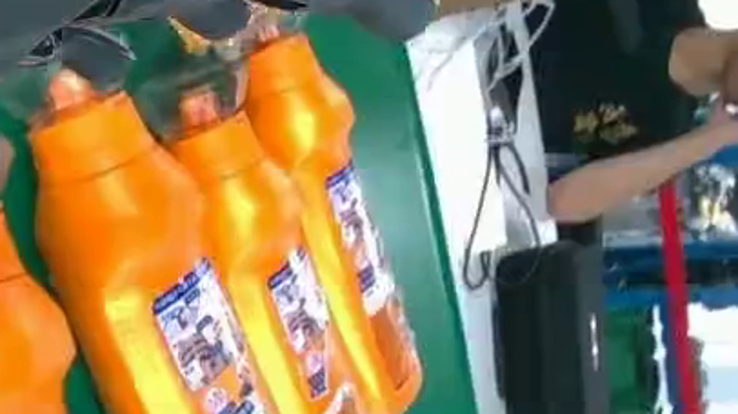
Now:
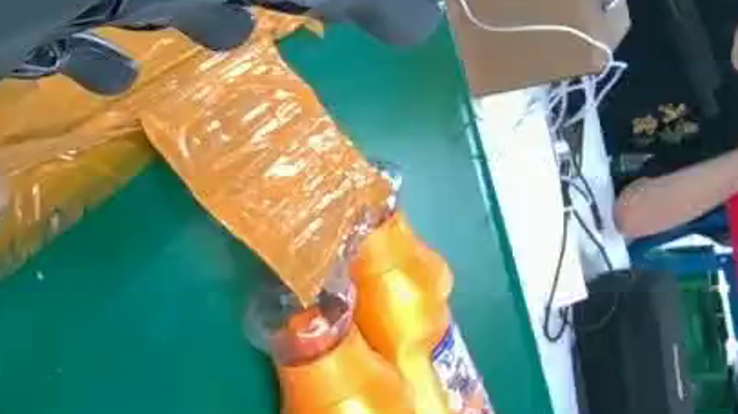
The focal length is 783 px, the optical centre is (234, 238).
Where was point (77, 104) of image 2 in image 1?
out of view
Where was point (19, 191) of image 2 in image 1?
out of view
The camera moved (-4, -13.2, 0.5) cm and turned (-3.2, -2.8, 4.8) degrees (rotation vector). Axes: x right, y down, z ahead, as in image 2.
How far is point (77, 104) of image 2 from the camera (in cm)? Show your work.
In image 1: out of view, so can't triangulate
Depth by eye ≈ 33.0 cm
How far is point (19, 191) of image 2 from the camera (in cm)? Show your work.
In image 1: out of view, so can't triangulate
Depth by eye ≈ 30.3 cm
